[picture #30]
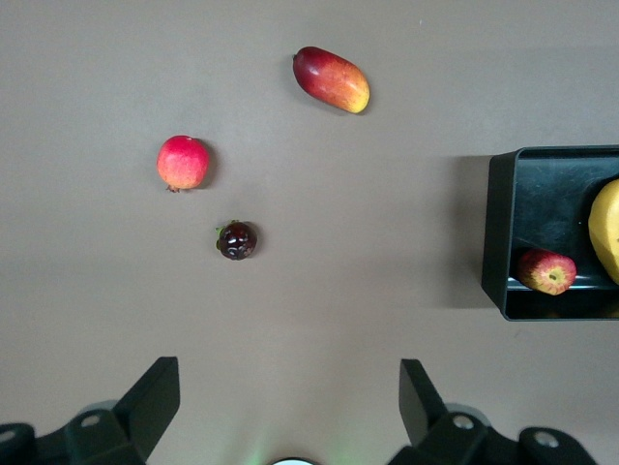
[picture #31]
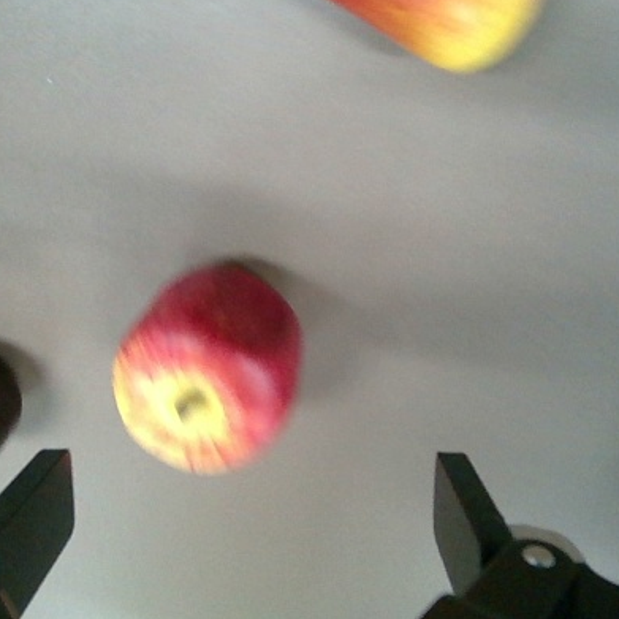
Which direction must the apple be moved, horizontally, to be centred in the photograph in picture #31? right
